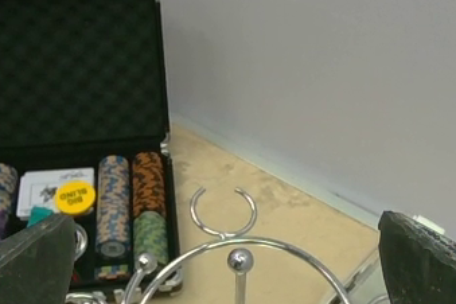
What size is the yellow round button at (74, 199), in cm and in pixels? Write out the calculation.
Physical size: about 4.8 cm
Opposite edges: (55, 199), (94, 199)
Size in the image = 94 - 55 = 39 px
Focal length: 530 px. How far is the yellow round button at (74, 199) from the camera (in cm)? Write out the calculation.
Distance = focal length * physical size / size in the image = 530 * 4.8 / 39 = 65.2 cm
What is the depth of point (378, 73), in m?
0.589
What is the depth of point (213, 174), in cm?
73.5
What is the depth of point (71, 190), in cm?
66.0
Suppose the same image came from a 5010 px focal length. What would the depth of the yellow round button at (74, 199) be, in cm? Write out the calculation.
Distance = focal length * physical size / size in the image = 5010 * 4.8 / 39 = 616.6 cm
